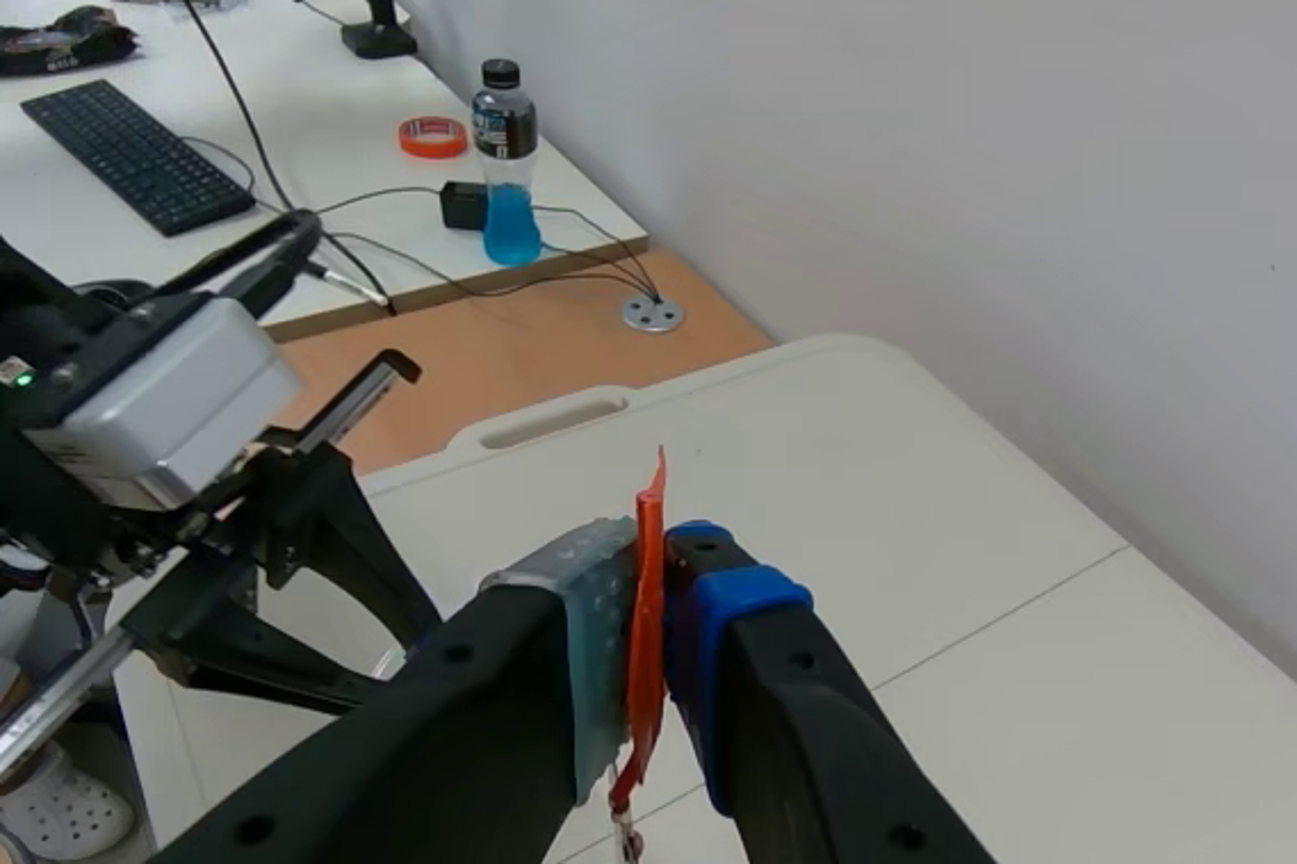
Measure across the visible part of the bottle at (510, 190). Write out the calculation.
Real size: about 22.9 cm
Edge pixels: (500, 59), (516, 266)
Size in the image = sqrt((516 - 500)^2 + (266 - 59)^2) = 208 px
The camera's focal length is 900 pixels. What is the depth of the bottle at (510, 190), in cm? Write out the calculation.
Depth = focal length * real size / size in the image = 900 * 22.9 / 208 = 99.1 cm
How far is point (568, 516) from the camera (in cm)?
53.5
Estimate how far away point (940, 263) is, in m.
0.804
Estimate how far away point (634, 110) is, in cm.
111.2
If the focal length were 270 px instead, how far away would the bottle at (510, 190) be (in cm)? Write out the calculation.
Depth = focal length * real size / size in the image = 270 * 22.9 / 208 = 29.7 cm
